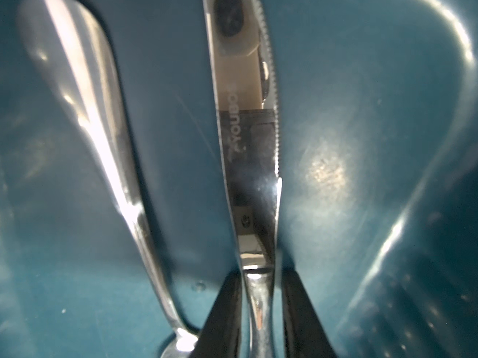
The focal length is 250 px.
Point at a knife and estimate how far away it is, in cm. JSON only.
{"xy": [237, 30], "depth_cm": 5.6}
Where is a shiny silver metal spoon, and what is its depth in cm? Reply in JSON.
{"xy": [62, 35], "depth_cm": 5.4}
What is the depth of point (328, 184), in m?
0.078
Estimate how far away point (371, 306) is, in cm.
10.0
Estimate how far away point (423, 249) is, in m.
0.084
